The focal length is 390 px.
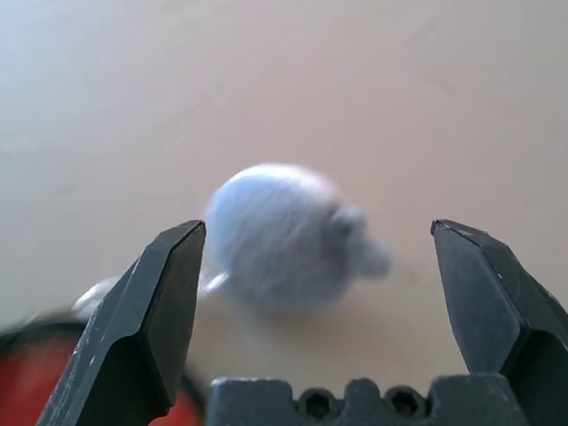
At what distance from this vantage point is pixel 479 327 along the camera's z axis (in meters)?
0.09

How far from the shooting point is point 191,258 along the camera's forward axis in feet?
0.36

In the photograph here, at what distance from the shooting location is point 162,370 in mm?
84

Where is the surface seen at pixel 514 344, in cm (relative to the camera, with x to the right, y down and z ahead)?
(4.5, 2.6, 7.6)

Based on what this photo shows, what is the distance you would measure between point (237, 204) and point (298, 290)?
5.1 centimetres

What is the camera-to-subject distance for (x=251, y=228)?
0.609 ft

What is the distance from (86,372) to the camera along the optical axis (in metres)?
0.07

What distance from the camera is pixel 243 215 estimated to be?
0.19 metres

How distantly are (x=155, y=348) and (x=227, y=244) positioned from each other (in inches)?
4.62

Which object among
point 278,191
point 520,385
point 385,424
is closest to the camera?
point 385,424

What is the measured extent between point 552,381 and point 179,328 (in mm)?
79

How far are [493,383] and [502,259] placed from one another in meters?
0.04

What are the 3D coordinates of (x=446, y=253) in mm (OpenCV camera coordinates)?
(46, 12, 111)

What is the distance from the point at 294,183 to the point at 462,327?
0.10 meters

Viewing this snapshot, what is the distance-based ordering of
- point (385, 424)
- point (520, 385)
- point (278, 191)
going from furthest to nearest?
point (278, 191) > point (520, 385) > point (385, 424)

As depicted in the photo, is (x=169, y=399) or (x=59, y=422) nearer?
(x=59, y=422)

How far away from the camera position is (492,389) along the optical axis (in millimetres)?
60

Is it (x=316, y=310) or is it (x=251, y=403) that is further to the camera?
(x=316, y=310)

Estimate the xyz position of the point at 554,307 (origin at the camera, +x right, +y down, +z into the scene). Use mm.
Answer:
(54, 19, 77)

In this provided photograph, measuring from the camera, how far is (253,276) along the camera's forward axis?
191 mm

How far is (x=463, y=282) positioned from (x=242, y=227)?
0.367 ft

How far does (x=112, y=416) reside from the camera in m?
0.07
